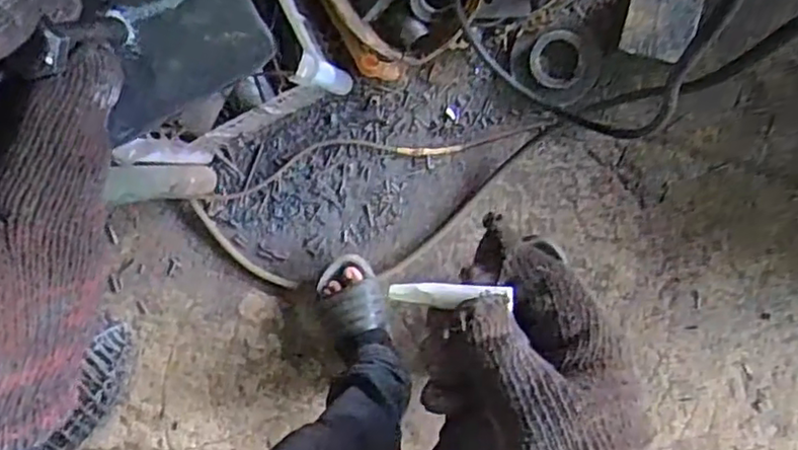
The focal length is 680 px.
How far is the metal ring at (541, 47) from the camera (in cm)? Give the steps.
Edge pixels: (555, 28), (555, 89)
Real size ≈ 9.1 cm
Apparent size = 89 - 28 = 61 px
Depth = focal length * real size / apparent size = 680 * 9.1 / 61 = 101.4 cm
